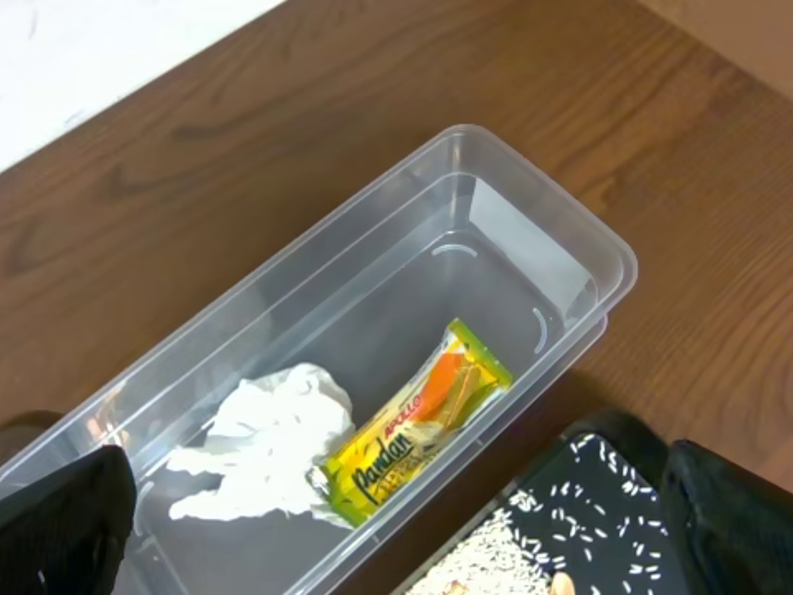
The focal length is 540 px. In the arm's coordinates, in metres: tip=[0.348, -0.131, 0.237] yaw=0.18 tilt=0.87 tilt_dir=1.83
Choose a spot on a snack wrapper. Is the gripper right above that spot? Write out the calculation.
Snack wrapper: pixel (463, 379)
Going straight down, the gripper lands at: (425, 531)
Offset right in the image ≈ 0.027 m
Offset up in the image ≈ 0.087 m
Image right, in the arm's axes = (cos(yaw), sin(yaw)) = (cos(0.18), sin(0.18)) = (0.984, 0.179)
Image up, in the arm's axes = (-sin(yaw), cos(yaw)) = (-0.179, 0.984)
Move = offset right * image right + offset up * image up = 0.027 * (0.984, 0.179) + 0.087 * (-0.179, 0.984) = (0.011, 0.090) m
New position = tip + move = (0.348, -0.131) + (0.011, 0.090) = (0.359, -0.041) m
Length of the move = sqrt(0.011^2 + 0.090^2) = 0.091 m
Lined up (within 0.02 m)? 0.091 >= 0.02, so no
